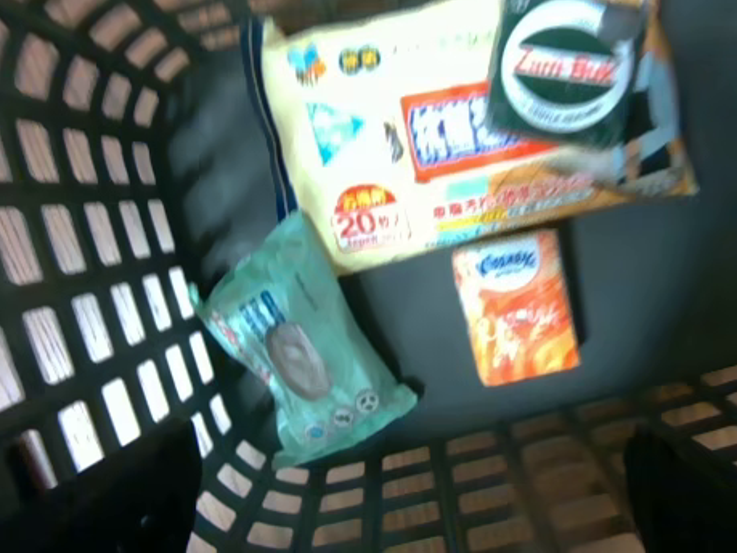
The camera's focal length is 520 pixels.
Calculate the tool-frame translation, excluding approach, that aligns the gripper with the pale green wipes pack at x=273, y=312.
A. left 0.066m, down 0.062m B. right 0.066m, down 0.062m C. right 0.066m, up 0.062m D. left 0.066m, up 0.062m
A
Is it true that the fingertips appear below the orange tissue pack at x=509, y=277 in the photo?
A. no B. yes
B
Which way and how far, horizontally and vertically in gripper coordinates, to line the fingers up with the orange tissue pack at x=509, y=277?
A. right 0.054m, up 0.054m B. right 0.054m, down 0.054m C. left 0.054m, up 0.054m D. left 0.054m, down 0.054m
B
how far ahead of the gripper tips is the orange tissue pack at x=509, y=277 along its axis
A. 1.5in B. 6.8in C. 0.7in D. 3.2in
B
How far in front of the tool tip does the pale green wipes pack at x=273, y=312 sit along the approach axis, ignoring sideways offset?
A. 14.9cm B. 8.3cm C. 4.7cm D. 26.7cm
A
